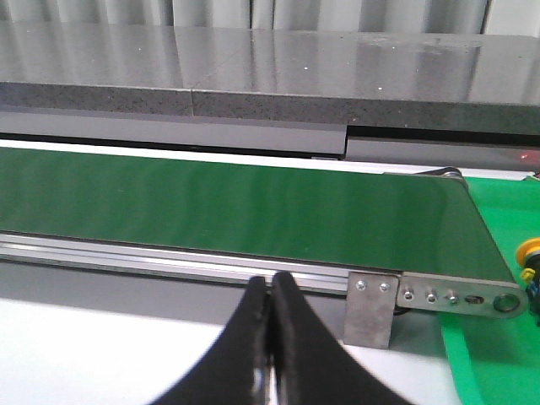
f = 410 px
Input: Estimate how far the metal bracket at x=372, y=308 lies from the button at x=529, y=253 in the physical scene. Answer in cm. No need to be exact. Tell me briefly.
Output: Close to 18 centimetres.
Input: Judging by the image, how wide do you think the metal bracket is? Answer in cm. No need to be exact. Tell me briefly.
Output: Somewhere near 3 centimetres.
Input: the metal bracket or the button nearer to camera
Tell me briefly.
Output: That would be the metal bracket.
